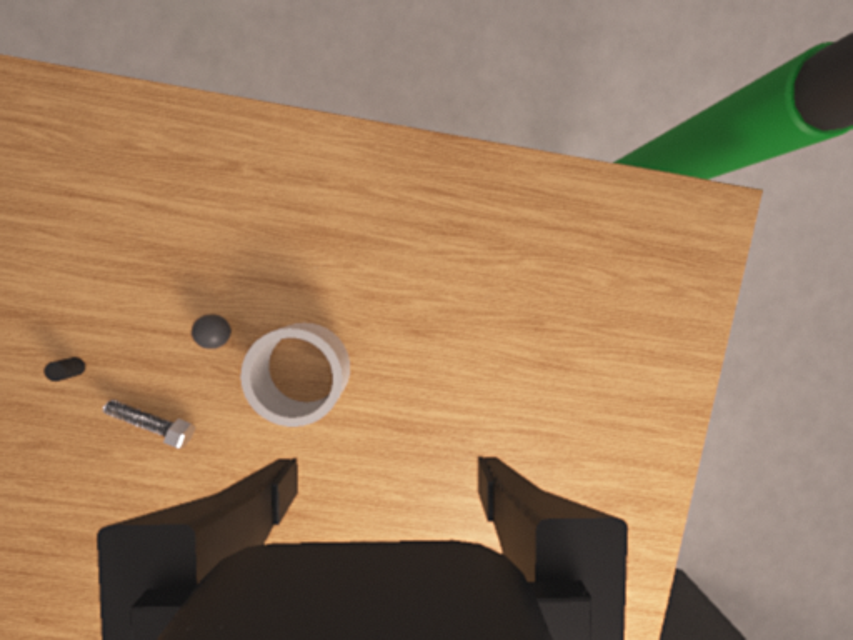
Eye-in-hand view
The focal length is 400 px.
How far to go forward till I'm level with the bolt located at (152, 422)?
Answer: 24.9 cm along the approach axis.
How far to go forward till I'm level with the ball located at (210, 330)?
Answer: 23.0 cm along the approach axis.
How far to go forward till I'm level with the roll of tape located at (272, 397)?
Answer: 24.4 cm along the approach axis.
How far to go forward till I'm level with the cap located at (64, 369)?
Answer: 23.9 cm along the approach axis.
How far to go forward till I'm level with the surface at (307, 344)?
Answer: 26.4 cm along the approach axis.
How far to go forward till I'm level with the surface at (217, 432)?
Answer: 26.8 cm along the approach axis.
